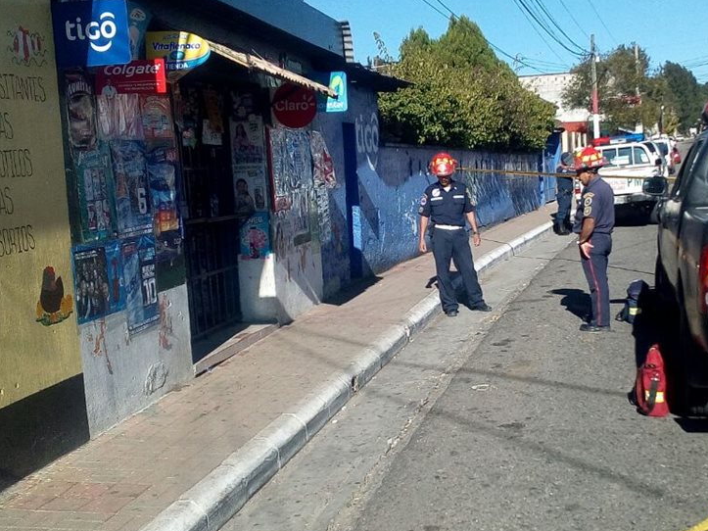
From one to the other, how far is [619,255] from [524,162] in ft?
45.9

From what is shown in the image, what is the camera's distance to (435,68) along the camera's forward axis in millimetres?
19227

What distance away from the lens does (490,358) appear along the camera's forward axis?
921cm

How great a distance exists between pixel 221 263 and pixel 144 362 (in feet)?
10.1

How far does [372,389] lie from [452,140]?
1259cm

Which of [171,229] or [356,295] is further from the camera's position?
[356,295]

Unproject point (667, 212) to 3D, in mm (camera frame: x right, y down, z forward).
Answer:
(2745, -471, 8460)

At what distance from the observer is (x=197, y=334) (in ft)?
33.1

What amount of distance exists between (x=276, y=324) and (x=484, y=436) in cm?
476

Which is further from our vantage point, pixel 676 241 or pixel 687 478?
pixel 676 241

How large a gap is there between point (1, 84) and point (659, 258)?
6223 millimetres

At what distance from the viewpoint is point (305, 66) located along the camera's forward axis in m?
12.3

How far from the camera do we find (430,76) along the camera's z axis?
18778mm

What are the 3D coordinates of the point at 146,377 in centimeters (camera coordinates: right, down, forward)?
(-158, 86, 771)

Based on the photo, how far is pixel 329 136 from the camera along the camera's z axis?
43.5ft

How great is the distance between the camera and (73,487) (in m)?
5.96

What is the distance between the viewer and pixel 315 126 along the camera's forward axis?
12599 mm

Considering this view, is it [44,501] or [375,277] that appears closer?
[44,501]

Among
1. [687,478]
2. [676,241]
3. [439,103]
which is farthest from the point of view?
[439,103]

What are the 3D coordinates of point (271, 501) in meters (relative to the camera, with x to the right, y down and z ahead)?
(-0.49, 1.41, 5.92)

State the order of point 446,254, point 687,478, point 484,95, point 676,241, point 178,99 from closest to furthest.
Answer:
point 687,478 < point 676,241 < point 178,99 < point 446,254 < point 484,95

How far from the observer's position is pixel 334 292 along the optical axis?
1354 centimetres

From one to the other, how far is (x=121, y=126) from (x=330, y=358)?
3.01 meters
